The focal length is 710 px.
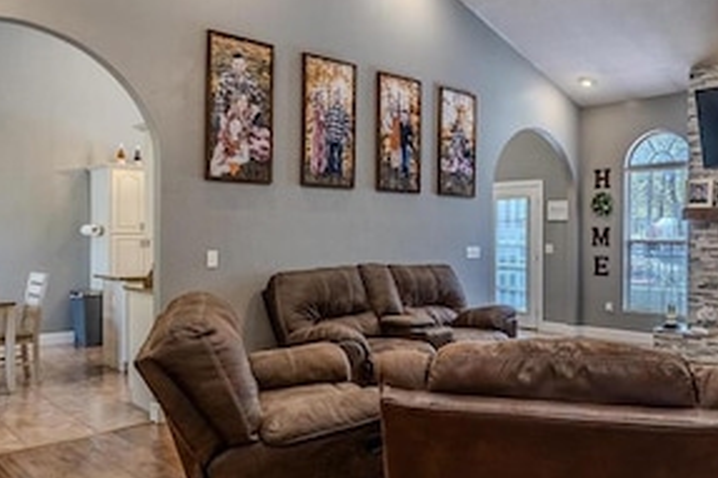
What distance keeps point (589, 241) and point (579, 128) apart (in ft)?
4.70

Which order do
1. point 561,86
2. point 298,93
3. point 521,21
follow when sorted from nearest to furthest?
point 298,93 < point 521,21 < point 561,86

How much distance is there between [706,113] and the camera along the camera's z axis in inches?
272

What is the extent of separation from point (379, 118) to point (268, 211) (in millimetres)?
1412

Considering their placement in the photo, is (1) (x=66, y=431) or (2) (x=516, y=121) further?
(2) (x=516, y=121)

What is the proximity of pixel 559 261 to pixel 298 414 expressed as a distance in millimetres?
6795

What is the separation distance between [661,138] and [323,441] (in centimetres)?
664

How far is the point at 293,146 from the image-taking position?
5.74m

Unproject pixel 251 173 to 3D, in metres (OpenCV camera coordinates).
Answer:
(-0.78, -0.49, 5.47)

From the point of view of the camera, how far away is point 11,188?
8.22 meters

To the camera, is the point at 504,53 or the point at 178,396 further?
the point at 504,53

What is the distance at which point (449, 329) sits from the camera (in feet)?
19.4

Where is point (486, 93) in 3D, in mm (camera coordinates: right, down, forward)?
(1377, -1523, 7312)

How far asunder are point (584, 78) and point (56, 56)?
6.03m

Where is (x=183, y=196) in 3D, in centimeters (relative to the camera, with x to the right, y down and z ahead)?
(-120, -30, 516)

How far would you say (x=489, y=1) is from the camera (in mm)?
6817

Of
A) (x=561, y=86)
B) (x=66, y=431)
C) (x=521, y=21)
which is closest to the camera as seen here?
(x=66, y=431)

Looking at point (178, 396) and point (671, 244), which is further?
point (671, 244)

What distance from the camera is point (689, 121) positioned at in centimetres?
708

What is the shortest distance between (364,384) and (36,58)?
226 inches

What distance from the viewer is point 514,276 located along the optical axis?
9.50 metres

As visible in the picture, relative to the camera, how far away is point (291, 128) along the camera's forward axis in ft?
18.8

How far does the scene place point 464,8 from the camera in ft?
23.1
